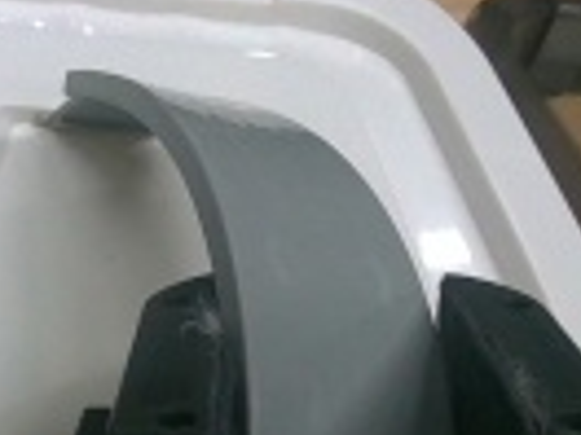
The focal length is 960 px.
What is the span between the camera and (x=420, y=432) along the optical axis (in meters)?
0.089

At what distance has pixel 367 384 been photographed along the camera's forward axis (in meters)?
0.088

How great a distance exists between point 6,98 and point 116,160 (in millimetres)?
23

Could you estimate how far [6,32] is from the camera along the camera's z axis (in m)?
0.182

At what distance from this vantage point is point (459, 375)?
0.091m

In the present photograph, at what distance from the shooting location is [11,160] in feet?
0.534

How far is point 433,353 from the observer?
95 millimetres

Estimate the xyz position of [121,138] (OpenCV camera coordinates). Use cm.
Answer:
(-3.1, -1.4, 17.4)

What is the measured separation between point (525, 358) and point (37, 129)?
0.109 meters

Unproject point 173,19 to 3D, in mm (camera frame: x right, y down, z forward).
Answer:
(-24, -40, 201)

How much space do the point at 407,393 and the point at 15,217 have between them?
3.39 inches

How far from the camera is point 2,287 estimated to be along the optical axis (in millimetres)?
141

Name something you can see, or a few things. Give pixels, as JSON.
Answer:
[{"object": "curved grey handle", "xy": [314, 393]}]

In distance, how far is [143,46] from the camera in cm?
19.2
